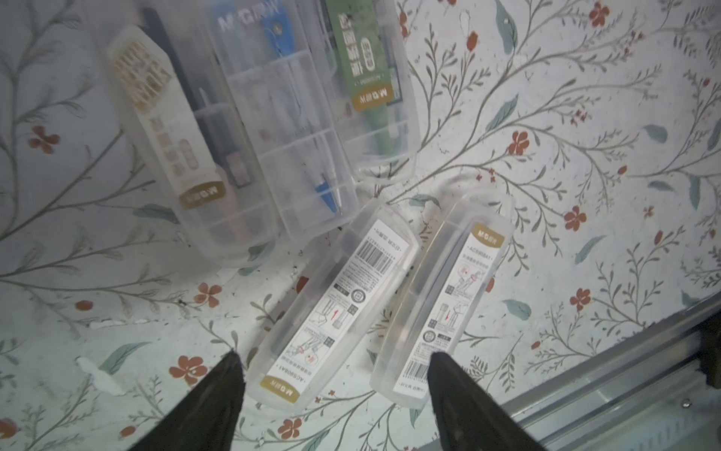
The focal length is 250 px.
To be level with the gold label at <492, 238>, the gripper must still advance 2.8 inches.
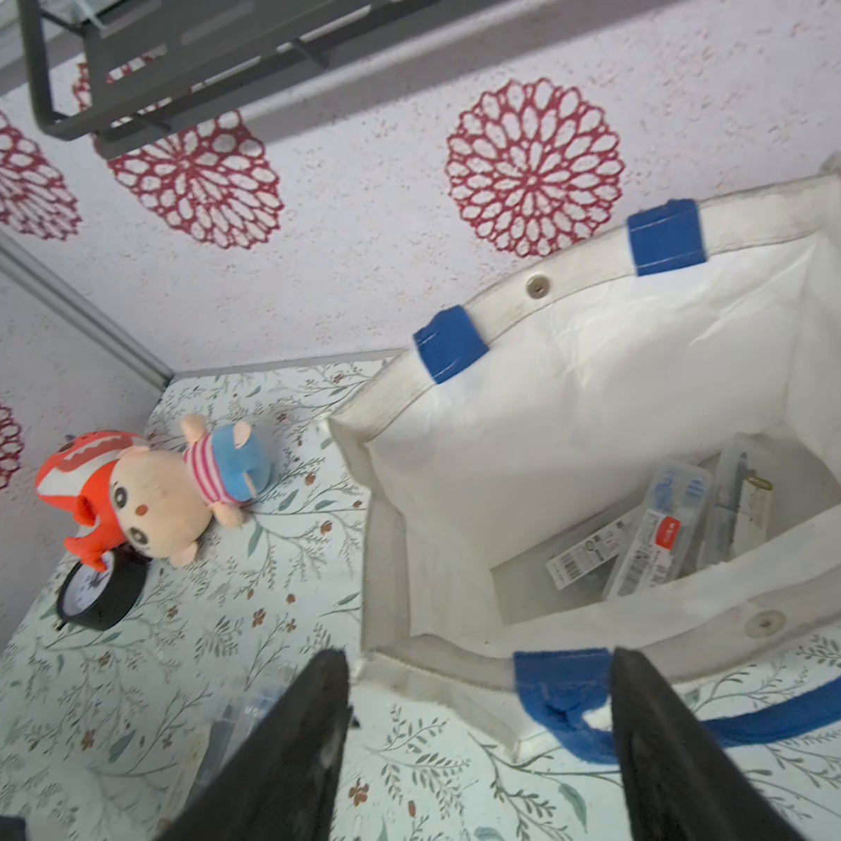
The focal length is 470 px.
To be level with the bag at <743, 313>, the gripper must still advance 8.9 inches.
